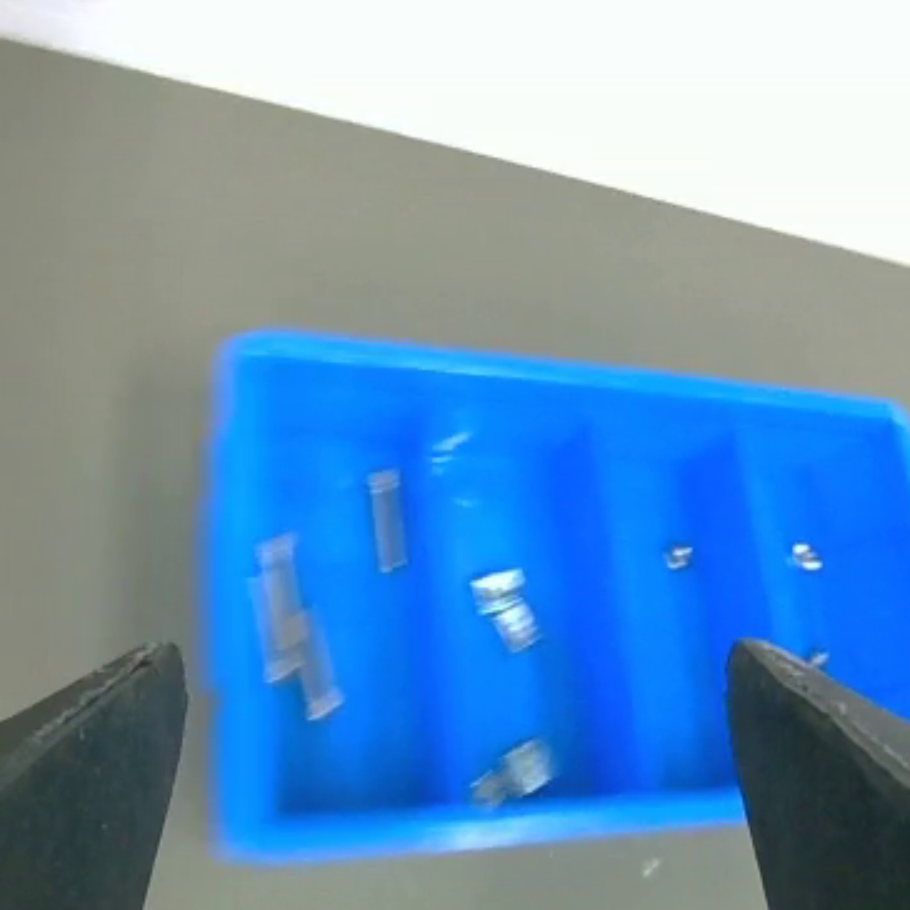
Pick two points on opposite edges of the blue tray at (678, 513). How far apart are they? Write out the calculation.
Real size ≈ 20.0 cm
Opposite edges: (592, 365), (611, 830)
Size in pixels = sqrt((611 - 592)^2 + (830 - 365)^2) = 465 px
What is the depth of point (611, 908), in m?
0.442
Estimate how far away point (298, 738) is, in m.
0.416
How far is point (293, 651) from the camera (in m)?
0.421
